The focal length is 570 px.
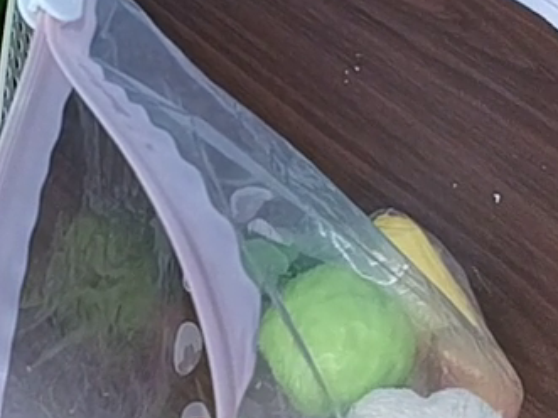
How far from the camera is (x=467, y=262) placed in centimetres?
37.1

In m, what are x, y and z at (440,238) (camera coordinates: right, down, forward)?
(0.108, 0.021, 0.375)

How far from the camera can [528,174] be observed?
387 mm

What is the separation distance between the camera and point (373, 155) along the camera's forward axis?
1.275 feet

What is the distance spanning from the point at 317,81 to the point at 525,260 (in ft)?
0.635

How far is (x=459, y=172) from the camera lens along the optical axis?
1.270ft

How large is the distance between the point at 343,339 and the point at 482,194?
180 mm

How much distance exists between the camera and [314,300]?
0.879 feet

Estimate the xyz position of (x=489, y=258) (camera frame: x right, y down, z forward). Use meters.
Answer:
(0.143, 0.036, 0.371)

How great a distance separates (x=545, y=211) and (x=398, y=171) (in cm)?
11.3

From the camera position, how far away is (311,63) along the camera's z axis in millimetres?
407

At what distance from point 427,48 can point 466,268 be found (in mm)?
166

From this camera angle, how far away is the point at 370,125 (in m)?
0.395

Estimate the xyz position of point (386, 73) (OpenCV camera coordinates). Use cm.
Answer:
(8.0, -9.7, 40.5)

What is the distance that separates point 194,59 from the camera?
1.328ft

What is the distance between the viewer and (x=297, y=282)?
0.274 m

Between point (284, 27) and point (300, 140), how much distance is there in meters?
0.093
